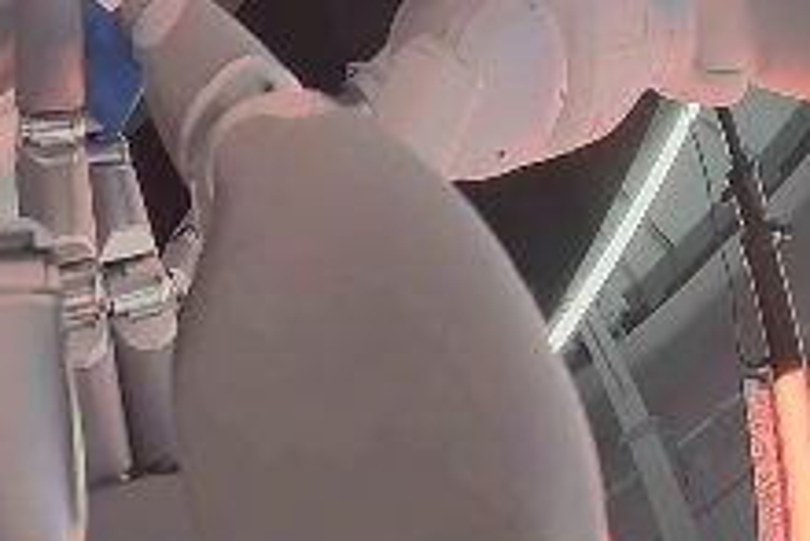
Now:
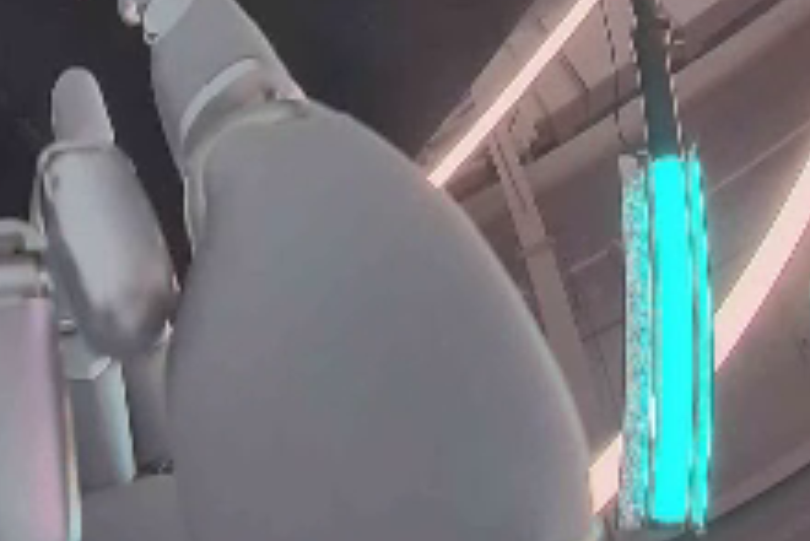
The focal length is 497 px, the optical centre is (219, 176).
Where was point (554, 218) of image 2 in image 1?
[653, 394]
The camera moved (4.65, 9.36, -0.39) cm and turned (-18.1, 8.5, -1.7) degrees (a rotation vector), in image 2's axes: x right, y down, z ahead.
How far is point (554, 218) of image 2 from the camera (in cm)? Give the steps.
Match in image 1: (653, 394)
Lens distortion: too large to triangulate
Depth ~ 264.2 cm
